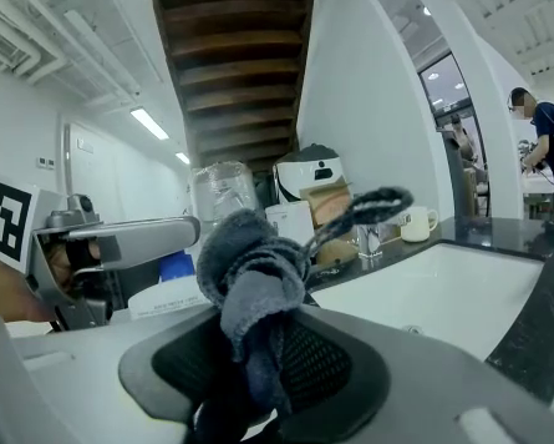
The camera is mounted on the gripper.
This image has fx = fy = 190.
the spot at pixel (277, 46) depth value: 1.3m
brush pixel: not found
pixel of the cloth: (253, 271)
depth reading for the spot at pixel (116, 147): 2.1m
